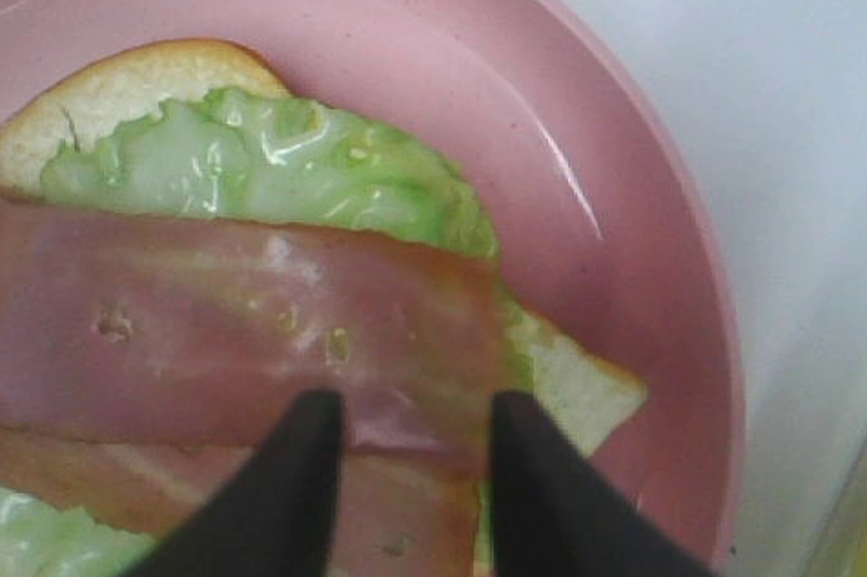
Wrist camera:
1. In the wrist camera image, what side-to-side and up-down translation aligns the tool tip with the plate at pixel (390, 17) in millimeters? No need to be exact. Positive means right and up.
[-5, 42]
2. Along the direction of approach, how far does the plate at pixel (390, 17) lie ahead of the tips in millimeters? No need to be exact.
106
